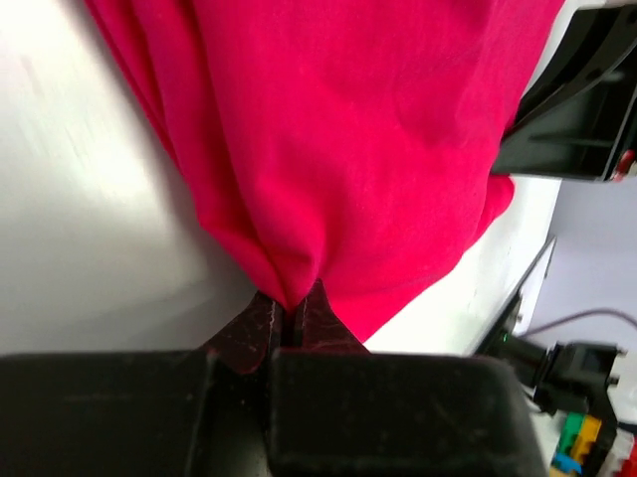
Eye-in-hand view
Operator: The spot at pixel (567, 324): how much farther than the spot at pixel (491, 354) in centimeters?
Robot: 25.7 cm
Operator: Report the depth value at the spot at pixel (44, 178). Answer in centimeters.
Robot: 8.4 cm
Operator: Distance of the spot at pixel (181, 346) from the lens in centimeters?
Robot: 12.7 cm
Operator: What's the camera depth reading for the spot at pixel (35, 337) in centimeters?
Robot: 9.2 cm
Operator: What's the distance from my viewpoint to the spot at pixel (384, 284) in centimeters?
Robot: 18.0 cm
Operator: How far does the camera sit from the spot at pixel (469, 461) in centimeters?
Robot: 2.9 cm
Operator: what's the real distance the spot at pixel (567, 324) to the spot at pixel (384, 284)
Answer in centimeters.
Robot: 78.1 cm
